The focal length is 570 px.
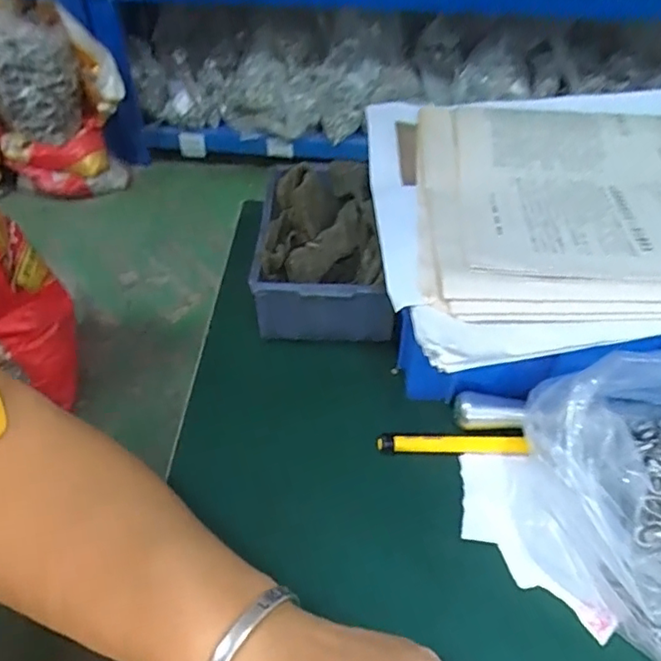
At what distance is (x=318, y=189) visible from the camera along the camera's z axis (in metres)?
0.385

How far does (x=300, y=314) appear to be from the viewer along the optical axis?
358mm

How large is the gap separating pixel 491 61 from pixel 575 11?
0.224m

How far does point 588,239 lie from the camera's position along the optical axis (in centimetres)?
28.6

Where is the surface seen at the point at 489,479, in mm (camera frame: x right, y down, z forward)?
(88, 82, 314)

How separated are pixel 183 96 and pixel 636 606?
200.5cm

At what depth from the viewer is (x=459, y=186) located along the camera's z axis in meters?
0.328

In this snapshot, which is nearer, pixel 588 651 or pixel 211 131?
pixel 588 651

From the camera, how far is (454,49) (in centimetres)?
150.9

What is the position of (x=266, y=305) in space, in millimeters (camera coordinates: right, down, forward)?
(-39, -16, 350)

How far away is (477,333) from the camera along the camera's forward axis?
10.11 inches

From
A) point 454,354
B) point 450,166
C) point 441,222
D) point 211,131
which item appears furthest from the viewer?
point 211,131

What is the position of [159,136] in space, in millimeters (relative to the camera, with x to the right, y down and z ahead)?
(-664, -755, 2206)

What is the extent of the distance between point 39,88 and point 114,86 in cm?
56.7

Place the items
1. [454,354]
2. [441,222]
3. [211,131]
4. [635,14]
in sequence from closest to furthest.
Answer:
1. [454,354]
2. [441,222]
3. [635,14]
4. [211,131]

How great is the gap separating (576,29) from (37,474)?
1656 mm

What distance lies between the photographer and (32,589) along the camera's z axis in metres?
0.245

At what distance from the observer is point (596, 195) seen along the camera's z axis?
322 millimetres

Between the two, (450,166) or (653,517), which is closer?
(653,517)

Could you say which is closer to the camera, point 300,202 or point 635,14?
point 300,202

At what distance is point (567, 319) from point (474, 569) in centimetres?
13.1

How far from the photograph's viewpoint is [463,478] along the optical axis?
0.315m

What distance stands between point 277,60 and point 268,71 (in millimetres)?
45
